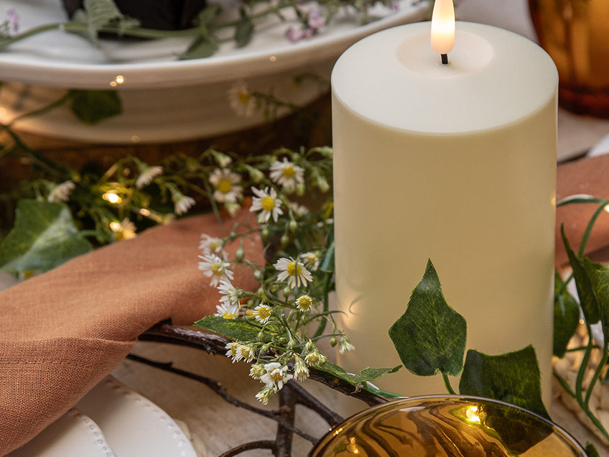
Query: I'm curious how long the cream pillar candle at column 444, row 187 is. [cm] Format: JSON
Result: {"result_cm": 12.6}
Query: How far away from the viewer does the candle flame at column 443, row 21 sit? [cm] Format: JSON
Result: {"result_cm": 49.9}
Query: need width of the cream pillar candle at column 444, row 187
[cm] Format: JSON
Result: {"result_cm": 7.5}
